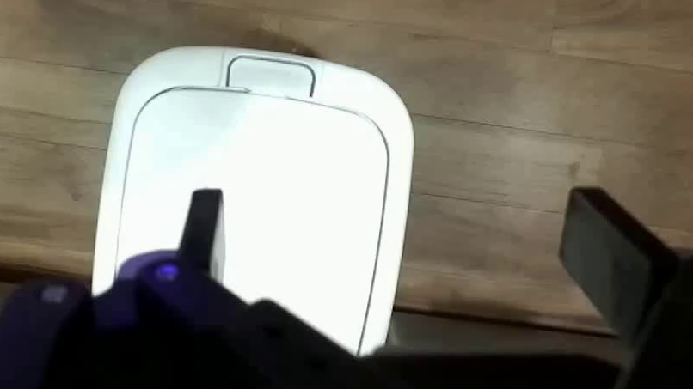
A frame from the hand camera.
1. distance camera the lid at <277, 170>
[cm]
62.4
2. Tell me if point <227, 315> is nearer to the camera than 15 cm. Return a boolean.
true
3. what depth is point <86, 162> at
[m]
1.160
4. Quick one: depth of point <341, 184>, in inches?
24.9
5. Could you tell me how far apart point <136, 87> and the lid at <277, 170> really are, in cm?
16.5
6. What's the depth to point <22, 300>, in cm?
10.1
